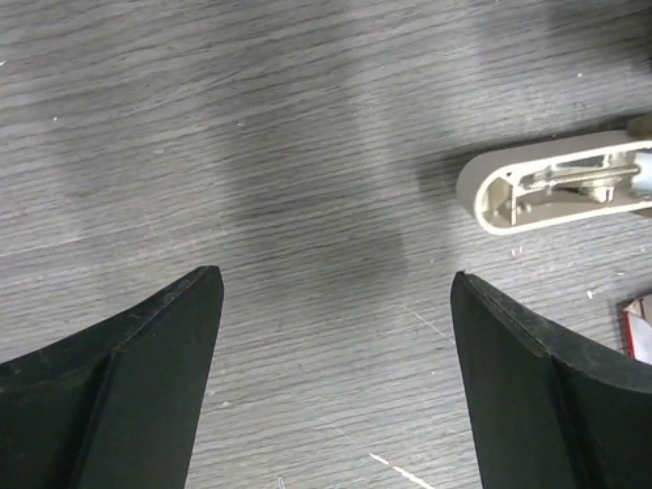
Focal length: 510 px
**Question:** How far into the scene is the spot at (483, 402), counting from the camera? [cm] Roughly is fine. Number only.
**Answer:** 12

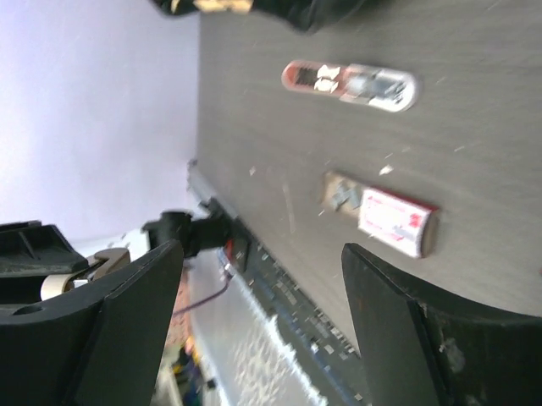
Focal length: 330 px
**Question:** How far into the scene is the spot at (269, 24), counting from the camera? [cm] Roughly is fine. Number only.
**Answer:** 44

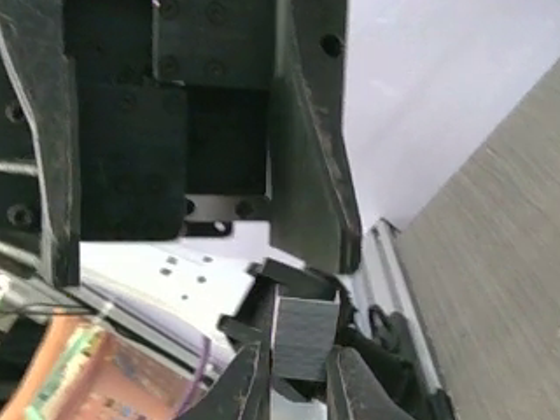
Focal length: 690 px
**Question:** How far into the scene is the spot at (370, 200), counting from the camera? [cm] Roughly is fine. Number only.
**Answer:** 81

